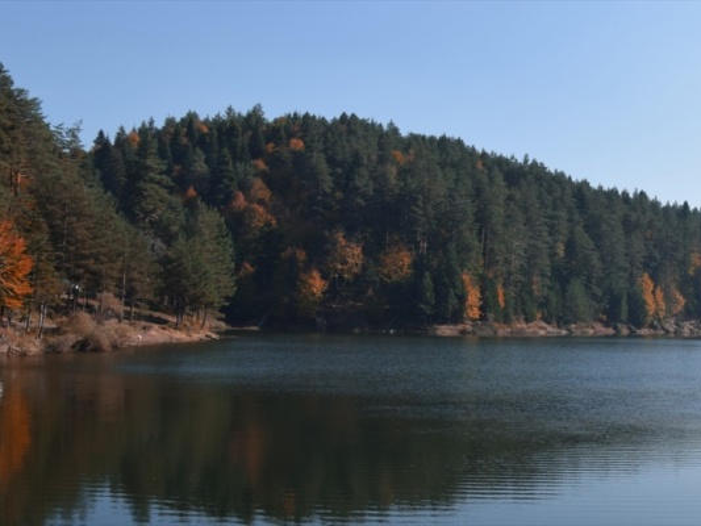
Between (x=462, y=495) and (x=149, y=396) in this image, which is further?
(x=149, y=396)

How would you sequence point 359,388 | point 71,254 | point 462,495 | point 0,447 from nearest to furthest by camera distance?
1. point 462,495
2. point 0,447
3. point 359,388
4. point 71,254

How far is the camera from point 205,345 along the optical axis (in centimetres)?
7995

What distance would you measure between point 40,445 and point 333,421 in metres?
11.3

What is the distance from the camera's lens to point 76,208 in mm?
72748

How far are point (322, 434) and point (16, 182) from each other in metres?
55.6

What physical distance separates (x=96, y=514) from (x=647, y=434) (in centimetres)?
2129

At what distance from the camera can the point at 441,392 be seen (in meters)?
45.2

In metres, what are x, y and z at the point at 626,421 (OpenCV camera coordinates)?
(11.40, 6.54, 35.75)

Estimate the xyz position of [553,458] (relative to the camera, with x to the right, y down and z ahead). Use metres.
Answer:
(6.29, 6.06, 26.89)

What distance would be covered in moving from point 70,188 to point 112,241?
621cm

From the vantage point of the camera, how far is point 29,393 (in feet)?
126

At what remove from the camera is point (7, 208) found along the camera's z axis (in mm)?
63509

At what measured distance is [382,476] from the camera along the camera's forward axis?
2371 cm

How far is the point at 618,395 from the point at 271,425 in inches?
874

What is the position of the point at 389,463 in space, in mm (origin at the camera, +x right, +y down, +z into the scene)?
(1157, 5878, 25416)

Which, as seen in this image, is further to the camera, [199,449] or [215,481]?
[199,449]

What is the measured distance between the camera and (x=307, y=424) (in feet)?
107

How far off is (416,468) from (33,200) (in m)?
57.1

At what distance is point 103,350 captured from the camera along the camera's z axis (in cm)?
6729

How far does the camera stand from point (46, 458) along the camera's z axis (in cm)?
2469

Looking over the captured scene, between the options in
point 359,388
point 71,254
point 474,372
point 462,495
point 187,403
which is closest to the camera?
point 462,495

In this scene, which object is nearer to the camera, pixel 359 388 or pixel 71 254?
pixel 359 388
